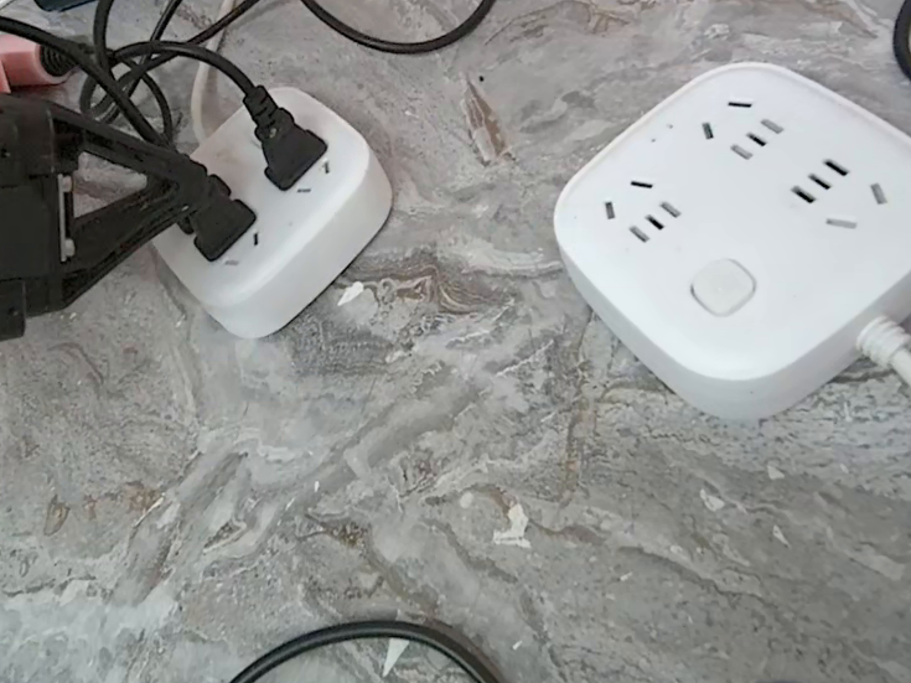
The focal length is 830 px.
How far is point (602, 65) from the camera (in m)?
0.365
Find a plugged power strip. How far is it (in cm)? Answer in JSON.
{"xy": [757, 223], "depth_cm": 26.1}
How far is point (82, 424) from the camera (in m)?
0.385
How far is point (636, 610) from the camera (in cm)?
24.5
